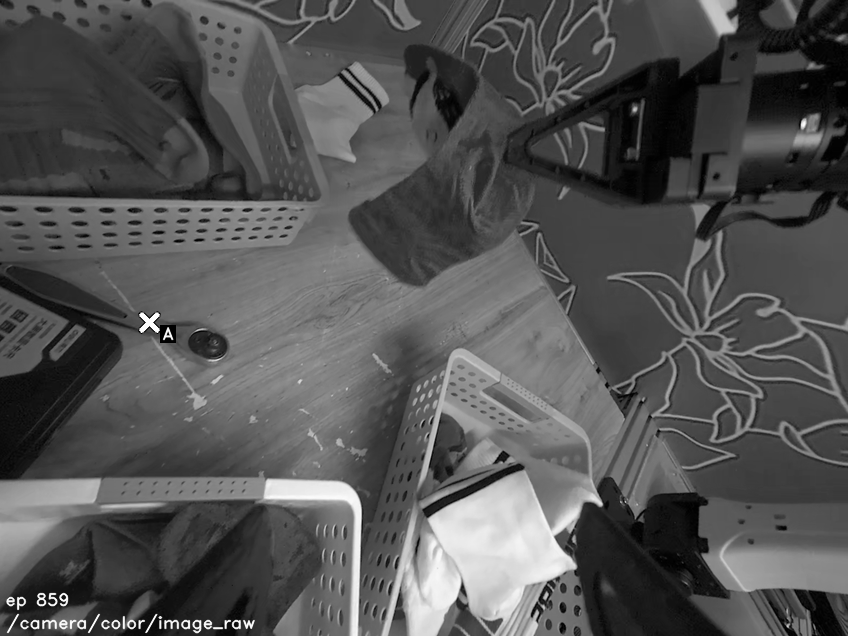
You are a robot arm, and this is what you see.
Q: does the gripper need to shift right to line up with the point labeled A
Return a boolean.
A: false
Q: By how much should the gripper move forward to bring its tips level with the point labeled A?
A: The point labeled A is 0.190m ahead.
